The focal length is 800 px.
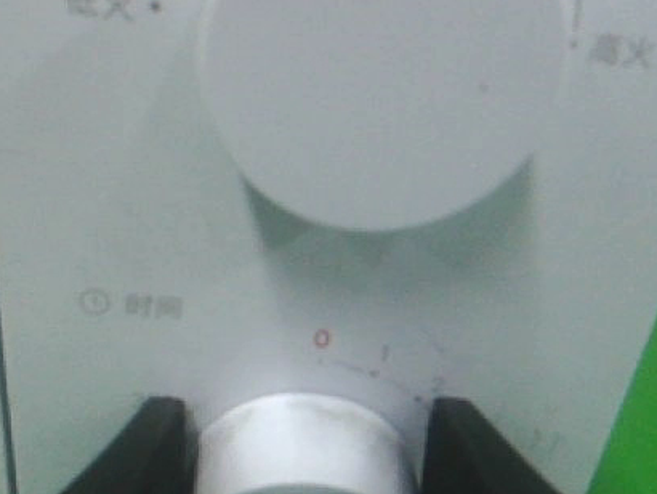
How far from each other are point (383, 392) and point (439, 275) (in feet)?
0.070

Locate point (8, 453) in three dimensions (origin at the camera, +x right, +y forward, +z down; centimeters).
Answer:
(-4.9, 12.3, 3.2)

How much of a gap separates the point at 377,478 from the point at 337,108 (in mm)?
56

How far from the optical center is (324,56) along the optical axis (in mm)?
78

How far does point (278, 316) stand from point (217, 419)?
21 millimetres

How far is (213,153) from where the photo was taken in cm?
10.0

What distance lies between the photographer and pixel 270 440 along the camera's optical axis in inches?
4.42

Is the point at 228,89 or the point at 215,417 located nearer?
the point at 228,89

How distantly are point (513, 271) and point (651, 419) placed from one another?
238 mm

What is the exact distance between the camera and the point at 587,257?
110mm

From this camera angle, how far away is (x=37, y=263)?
0.107 m

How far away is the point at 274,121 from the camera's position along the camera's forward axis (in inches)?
3.20

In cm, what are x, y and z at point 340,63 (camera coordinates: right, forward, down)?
(0.1, 7.9, -1.8)

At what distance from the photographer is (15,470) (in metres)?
0.125

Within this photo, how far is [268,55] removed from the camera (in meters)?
0.078

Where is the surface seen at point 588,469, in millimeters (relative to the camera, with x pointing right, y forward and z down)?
(42, 130, 36)

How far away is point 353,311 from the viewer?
0.368 ft

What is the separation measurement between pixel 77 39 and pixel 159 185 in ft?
0.066

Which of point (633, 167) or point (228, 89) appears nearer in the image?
point (228, 89)

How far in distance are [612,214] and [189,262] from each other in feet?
0.185
